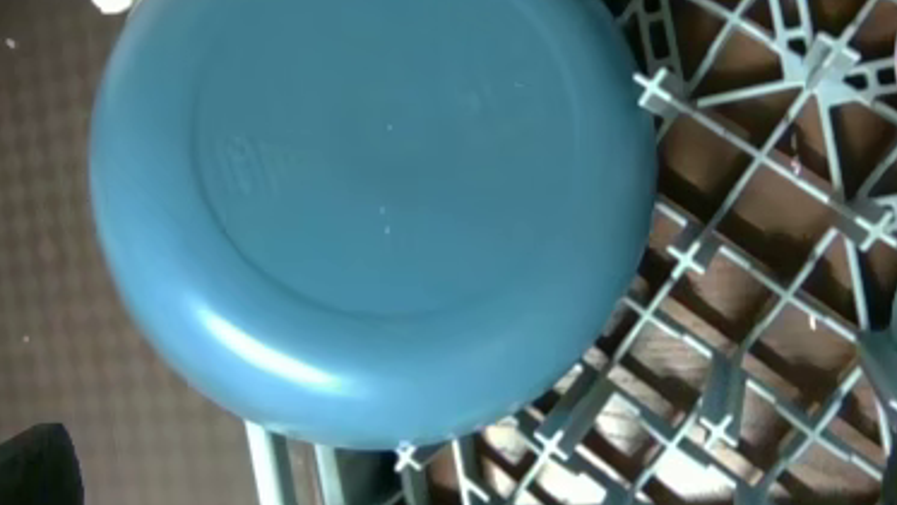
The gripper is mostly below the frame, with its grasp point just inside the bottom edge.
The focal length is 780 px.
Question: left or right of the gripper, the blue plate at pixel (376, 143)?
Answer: left

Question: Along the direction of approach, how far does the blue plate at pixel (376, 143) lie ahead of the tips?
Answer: roughly 0.154 m

